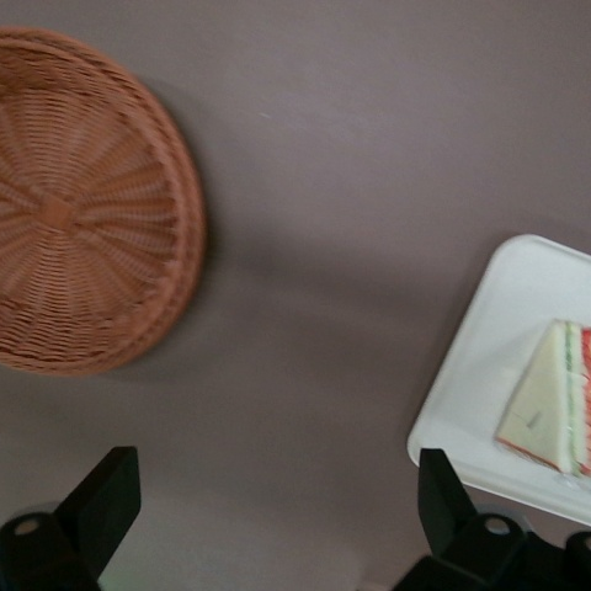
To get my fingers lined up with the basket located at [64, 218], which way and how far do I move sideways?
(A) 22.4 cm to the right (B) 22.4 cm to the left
B
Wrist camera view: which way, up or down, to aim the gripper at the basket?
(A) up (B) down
A
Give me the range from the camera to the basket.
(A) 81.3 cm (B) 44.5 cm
B
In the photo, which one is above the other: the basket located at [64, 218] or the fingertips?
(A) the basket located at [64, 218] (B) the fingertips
A
